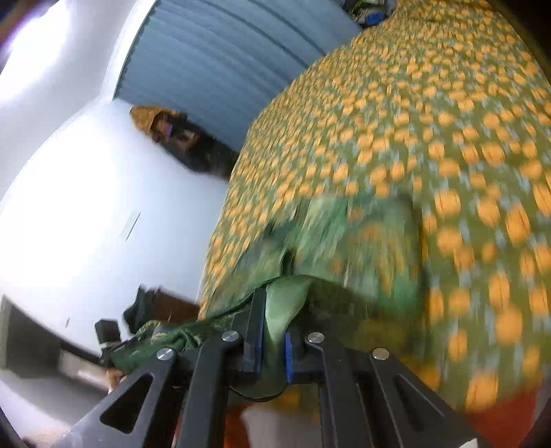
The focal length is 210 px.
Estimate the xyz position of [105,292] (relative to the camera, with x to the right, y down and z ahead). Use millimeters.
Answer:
(-1461, 471, 1380)

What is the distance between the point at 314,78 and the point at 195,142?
1530 millimetres

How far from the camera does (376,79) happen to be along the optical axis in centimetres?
51.8

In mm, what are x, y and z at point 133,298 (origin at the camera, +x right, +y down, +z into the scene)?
(-1256, 542, 1555)

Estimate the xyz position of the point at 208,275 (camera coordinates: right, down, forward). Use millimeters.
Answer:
(-259, 148, 818)

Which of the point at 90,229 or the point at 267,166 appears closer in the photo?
the point at 267,166

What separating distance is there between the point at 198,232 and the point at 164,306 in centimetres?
113.2

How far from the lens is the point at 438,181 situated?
0.26m

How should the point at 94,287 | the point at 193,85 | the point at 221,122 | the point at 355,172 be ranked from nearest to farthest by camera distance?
the point at 355,172
the point at 94,287
the point at 193,85
the point at 221,122

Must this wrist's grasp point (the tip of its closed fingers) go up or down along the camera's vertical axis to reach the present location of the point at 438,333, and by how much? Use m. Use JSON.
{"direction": "down", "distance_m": 0.075}

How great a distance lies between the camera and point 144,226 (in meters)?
1.83

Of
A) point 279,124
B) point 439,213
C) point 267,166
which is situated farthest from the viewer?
point 279,124

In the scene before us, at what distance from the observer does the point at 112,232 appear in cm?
157.6

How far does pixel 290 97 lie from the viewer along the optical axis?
1170 mm

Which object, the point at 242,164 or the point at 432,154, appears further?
the point at 242,164

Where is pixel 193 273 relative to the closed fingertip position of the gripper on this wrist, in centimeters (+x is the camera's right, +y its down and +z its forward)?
(-82.3, 32.6, 193.9)

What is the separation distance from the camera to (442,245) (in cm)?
21.7

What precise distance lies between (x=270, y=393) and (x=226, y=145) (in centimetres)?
291.4

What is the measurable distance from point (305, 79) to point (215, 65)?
1.29m

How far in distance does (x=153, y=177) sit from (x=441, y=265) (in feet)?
8.17

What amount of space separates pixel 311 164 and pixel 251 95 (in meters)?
1.99

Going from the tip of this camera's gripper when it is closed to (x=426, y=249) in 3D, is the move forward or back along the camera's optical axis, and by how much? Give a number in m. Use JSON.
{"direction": "forward", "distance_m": 0.110}

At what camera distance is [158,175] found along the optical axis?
2.07 meters

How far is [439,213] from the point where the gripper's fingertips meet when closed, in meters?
0.28

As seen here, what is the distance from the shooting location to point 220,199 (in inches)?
102.08

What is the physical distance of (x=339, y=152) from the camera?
51.1 cm

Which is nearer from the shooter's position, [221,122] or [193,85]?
[193,85]
